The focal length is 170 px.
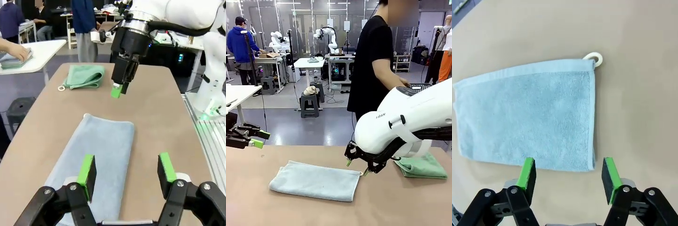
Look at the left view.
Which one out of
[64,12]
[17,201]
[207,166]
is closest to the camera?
[17,201]

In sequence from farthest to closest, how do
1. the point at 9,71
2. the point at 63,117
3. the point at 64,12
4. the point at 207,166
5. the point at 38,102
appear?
the point at 64,12
the point at 9,71
the point at 38,102
the point at 63,117
the point at 207,166

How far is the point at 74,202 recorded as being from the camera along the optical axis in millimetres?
88

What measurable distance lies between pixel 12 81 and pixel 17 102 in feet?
5.03

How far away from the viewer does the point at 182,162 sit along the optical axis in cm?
42.8

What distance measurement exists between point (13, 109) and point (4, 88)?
1496 millimetres

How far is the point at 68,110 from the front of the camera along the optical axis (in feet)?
1.96

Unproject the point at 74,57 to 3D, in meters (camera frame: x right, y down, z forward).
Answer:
(-0.802, -1.125, 3.316)

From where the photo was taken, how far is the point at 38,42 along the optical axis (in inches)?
52.20

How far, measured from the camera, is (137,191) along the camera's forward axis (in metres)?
0.37

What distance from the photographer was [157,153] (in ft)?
1.49

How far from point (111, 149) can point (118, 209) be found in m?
0.17

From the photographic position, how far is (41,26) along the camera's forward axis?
3.35 m

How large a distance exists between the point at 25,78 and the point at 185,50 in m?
2.71

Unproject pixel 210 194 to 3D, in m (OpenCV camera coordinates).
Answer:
(0.058, 0.049, 0.083)

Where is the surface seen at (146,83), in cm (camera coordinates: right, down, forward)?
(14.7, -13.2, 74.5)

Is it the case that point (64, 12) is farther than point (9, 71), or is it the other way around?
point (64, 12)

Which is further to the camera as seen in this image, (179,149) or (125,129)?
(125,129)

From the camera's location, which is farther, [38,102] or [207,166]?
[38,102]

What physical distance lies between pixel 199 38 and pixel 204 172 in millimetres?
2142

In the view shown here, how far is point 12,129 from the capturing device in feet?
4.58

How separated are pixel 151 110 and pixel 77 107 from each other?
27.1 centimetres

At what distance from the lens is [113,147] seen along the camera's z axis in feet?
1.55
